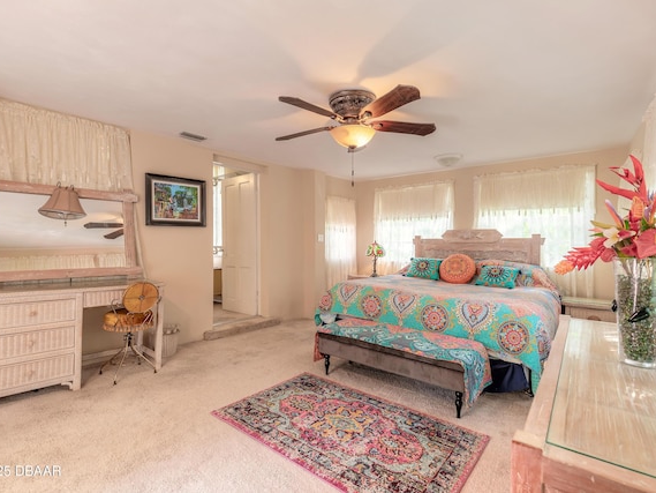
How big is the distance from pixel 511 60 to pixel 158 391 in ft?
12.1

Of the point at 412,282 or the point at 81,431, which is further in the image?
the point at 412,282

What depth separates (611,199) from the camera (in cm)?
402

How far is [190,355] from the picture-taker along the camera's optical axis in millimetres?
3785

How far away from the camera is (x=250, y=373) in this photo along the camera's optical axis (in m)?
3.25

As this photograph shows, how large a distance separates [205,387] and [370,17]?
3011mm

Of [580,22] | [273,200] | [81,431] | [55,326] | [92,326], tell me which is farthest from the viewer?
[273,200]

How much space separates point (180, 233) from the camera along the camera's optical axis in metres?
4.16

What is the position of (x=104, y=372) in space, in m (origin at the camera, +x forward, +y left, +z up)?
(3.27, 2.15, -1.21)

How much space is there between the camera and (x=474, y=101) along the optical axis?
9.22 feet

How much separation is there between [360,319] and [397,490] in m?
1.78

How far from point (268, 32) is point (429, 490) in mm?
2664

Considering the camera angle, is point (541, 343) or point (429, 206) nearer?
point (541, 343)

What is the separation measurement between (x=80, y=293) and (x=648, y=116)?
203 inches

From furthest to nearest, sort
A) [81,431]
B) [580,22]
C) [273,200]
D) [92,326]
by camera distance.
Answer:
[273,200], [92,326], [81,431], [580,22]

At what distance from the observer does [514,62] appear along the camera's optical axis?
2.22 meters

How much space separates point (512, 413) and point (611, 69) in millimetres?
2576

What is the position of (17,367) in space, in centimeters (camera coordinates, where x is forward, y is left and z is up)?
(265, 240, -94)

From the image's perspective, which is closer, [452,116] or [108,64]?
[108,64]

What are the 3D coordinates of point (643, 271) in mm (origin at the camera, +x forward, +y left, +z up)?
(1123, -1099, -88)

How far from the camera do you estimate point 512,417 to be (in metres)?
2.40

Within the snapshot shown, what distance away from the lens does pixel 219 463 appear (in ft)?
6.30

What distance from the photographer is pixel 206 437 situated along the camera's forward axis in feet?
7.15
